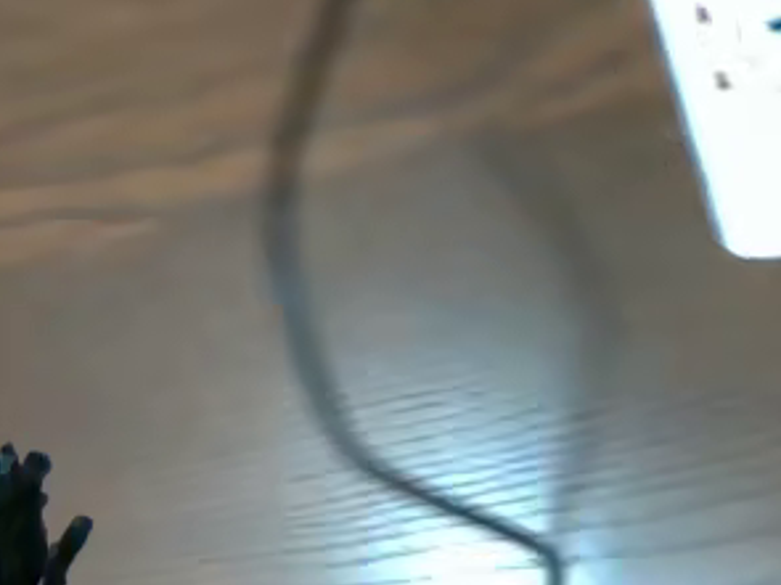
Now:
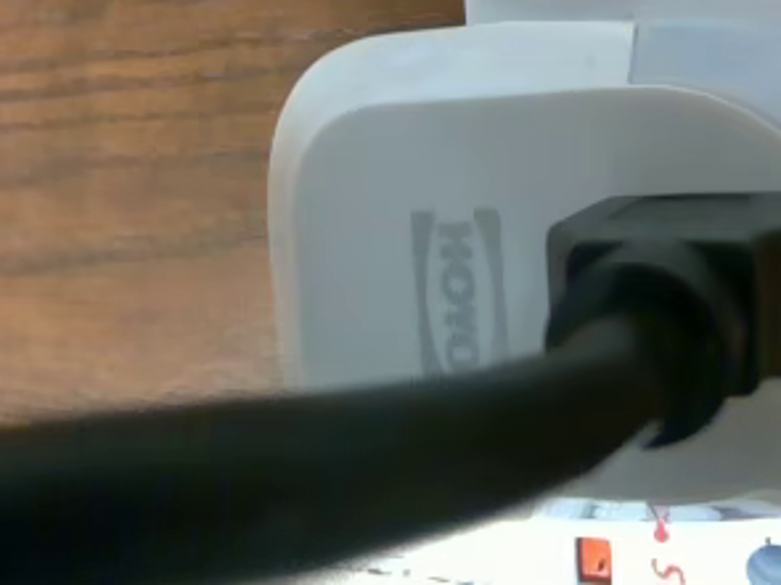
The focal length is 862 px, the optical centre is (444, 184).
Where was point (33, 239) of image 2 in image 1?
[361, 15]
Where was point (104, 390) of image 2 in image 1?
[419, 81]
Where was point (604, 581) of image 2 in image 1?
[710, 20]
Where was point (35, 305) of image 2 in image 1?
[369, 50]
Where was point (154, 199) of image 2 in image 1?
out of view
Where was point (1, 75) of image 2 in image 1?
out of view
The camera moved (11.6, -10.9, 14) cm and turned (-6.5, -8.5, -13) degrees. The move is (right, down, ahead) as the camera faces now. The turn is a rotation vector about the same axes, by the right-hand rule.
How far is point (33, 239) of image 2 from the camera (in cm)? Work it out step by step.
In image 1: (361, 15)
Lens distortion: small
Corrected for the turn = (361, 15) rotated by (6.5, 8.5, 13) degrees = (540, -89)
Disparity in x = 540 - 33 = 507 px
Pixels from centre = 540 - 444 = 96 px
Depth = (focal length · move right - pixels from centre · move ahead) / disparity = (862 · 11.6 - 96 · 14) / 507 = (9999.2 - 1344) / 507 = 8655.2 / 507 = 17.1 cm
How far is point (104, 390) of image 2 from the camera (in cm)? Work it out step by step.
In image 1: (419, 81)
Lens distortion: small
Corrected for the turn = (419, 81) rotated by (6.5, 8.5, 13) degrees = (583, -9)
Disparity in x = 583 - 104 = 479 px
Pixels from centre = 583 - 444 = 139 px
Depth = (focal length · move right - pixels from centre · move ahead) / disparity = (862 · 11.6 - 139 · 14) / 479 = (9999.2 - 1946) / 479 = 8053.2 / 479 = 16.8 cm
